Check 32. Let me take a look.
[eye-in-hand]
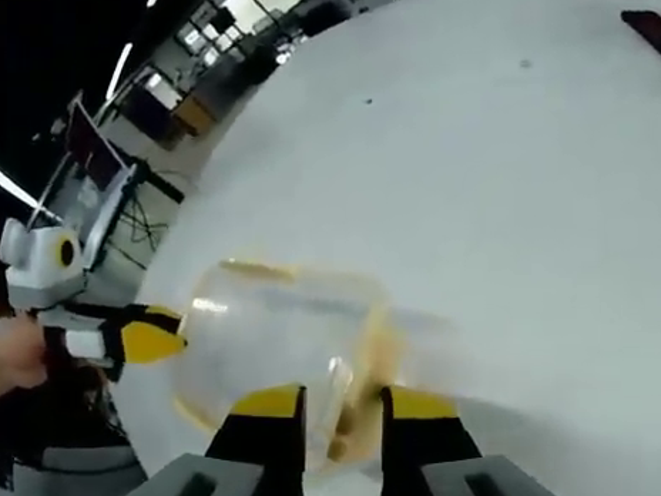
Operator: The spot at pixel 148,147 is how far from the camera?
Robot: Around 4.491 m
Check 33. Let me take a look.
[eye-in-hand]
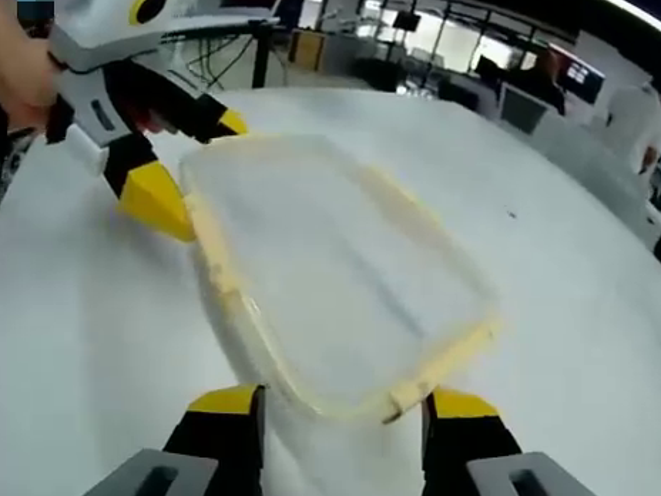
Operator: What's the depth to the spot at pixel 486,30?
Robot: Around 3.879 m
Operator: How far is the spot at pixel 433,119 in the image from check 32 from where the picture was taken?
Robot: Around 0.278 m
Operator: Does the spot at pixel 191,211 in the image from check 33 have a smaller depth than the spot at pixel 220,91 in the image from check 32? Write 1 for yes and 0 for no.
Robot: 1
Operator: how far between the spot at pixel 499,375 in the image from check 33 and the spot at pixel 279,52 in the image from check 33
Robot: Around 5.647 m
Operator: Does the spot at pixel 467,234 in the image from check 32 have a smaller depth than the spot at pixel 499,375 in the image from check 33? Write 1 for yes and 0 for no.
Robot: 0
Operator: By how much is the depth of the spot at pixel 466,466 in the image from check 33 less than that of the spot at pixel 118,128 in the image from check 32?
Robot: 4.046 m
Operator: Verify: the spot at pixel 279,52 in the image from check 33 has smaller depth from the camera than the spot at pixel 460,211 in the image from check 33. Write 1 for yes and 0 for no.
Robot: 0
